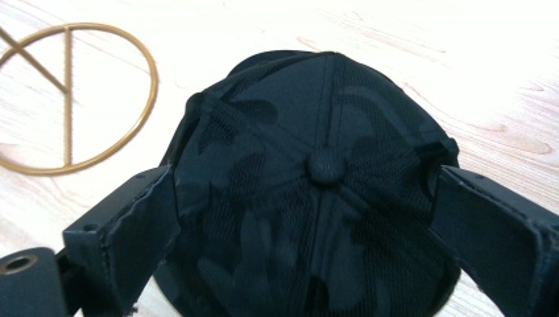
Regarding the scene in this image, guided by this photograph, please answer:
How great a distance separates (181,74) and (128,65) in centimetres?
5.5

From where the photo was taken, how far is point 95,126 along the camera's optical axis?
0.26 m

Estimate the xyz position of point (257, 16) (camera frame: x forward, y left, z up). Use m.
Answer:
(0.303, 0.023, 0.150)

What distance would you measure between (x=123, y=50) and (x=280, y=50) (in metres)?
0.16

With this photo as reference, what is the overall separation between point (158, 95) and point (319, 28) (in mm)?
177

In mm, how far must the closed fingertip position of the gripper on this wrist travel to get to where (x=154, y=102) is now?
204

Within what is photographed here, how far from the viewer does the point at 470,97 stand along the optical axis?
279 mm

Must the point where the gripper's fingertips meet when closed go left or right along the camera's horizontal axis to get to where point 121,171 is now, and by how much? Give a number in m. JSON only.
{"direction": "left", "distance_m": 0.142}

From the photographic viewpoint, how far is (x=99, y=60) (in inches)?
11.09

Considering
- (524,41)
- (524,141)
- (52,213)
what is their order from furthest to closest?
(524,41), (524,141), (52,213)

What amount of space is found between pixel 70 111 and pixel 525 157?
0.42m

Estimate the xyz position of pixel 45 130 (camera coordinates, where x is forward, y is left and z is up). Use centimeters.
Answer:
(25.4, 20.9, 2.5)

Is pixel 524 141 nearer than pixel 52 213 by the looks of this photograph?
No

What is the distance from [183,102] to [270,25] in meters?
0.12

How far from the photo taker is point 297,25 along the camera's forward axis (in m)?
0.30

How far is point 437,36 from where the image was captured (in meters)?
0.30

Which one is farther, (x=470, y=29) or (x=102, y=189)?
(x=470, y=29)

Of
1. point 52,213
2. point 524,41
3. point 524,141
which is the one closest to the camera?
point 52,213

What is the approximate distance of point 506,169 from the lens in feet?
0.83

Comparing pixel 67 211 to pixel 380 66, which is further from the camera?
pixel 380 66

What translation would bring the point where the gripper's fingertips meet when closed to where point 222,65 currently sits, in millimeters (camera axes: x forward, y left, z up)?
(168, 64, 97)

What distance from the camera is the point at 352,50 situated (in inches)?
11.50

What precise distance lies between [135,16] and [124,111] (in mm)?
114

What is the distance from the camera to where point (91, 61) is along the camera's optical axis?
28.1cm

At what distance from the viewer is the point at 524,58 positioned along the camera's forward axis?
11.72 inches

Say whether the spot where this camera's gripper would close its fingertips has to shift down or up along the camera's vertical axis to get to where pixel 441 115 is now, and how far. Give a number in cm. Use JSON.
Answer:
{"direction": "up", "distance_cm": 4.7}

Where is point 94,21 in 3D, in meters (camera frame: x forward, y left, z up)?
(0.298, 0.193, 0.143)
